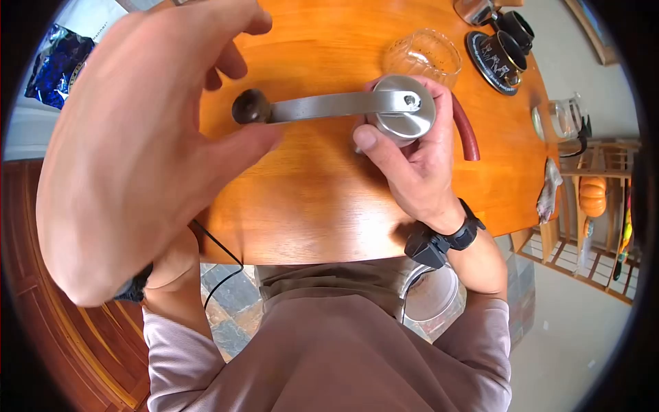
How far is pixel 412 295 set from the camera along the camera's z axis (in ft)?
3.054

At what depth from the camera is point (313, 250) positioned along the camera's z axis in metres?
0.269

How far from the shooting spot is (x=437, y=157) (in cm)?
14.5

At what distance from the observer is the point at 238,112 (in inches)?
4.54

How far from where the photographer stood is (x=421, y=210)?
0.570 ft

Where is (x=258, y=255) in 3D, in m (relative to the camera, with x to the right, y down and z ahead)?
(-0.086, 0.074, 0.263)

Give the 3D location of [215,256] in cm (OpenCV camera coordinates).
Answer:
(-15.5, 8.2, 26.7)

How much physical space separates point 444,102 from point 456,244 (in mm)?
156

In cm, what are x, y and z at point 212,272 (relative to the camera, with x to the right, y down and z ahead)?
(-62.9, 41.2, 101.9)

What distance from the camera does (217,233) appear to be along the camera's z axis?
25.5cm

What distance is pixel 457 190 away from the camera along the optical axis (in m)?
0.270

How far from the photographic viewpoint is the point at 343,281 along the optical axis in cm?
43.8

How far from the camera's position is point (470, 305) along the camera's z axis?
24.6cm
